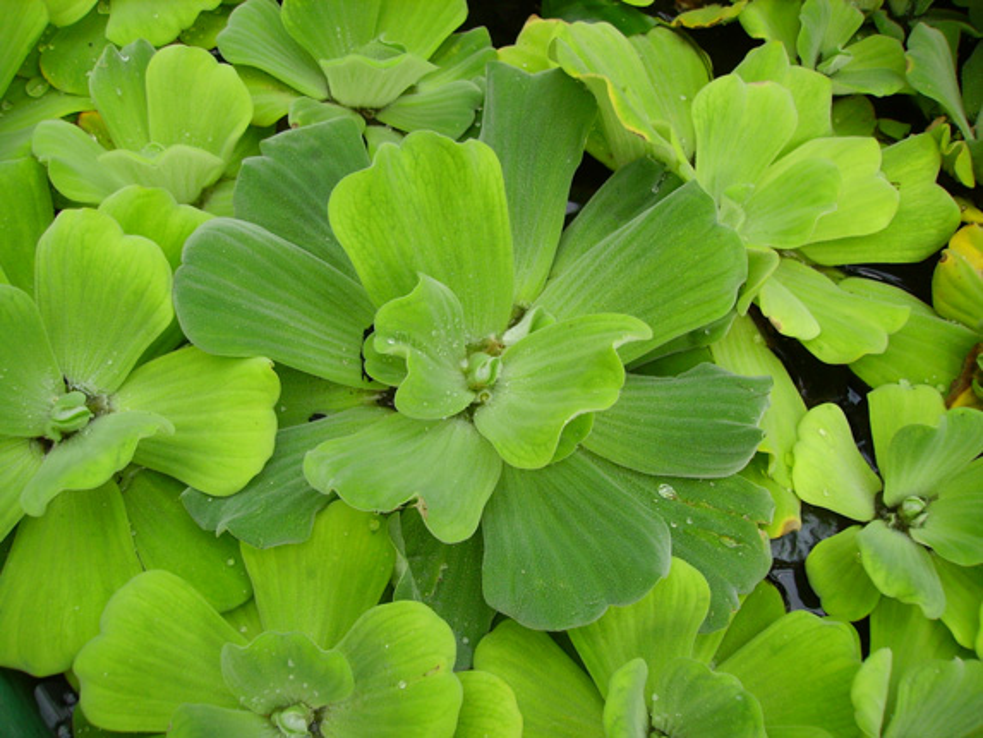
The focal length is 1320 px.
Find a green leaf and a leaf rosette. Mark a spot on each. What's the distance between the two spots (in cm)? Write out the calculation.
Green leaf: at (536, 160), depth ≈ 35.4 cm
Leaf rosette: at (494, 344), depth ≈ 33.6 cm
Difference across the image ≈ 5.1 cm
Depth difference = 35.4 - 33.6 = 1.8 cm
Distance = √(difference across the image² + depth difference²) = √(5.1² + 1.8²) = 5.4 cm
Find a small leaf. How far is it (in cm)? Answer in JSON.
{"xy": [412, 471], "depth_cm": 30.9}
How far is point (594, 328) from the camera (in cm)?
31.0
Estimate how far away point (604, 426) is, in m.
0.33
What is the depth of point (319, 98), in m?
0.38
